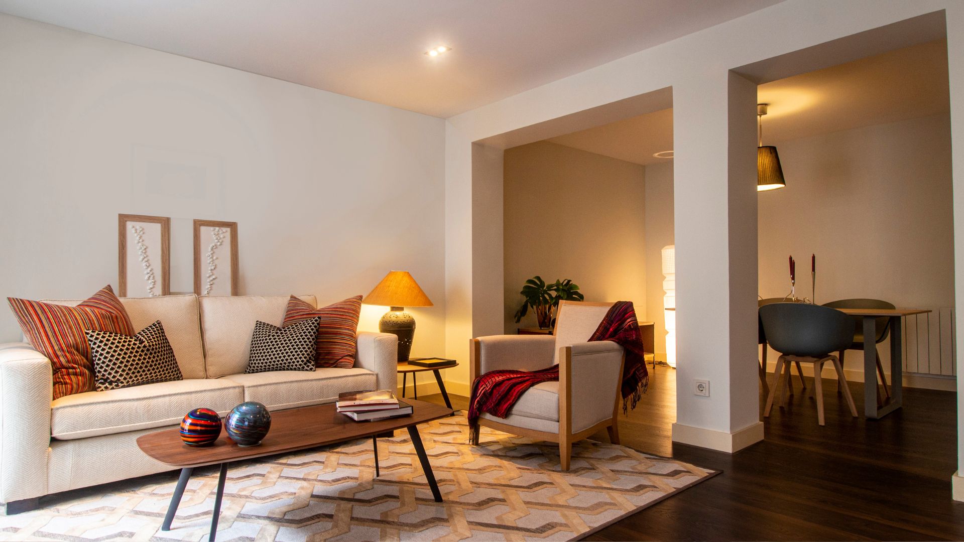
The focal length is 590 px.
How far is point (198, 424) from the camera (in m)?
2.037
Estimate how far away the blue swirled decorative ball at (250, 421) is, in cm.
204.5
